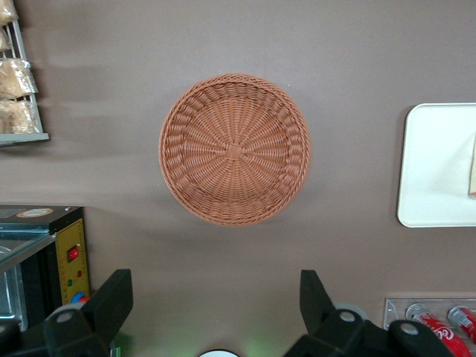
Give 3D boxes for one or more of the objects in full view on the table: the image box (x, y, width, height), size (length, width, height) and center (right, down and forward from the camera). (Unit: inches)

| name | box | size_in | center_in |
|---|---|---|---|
| round wicker basket | [159, 74, 151, 152] | [11.3, 11.1, 2.2] | [-0.3, -2.1, 23.0] |

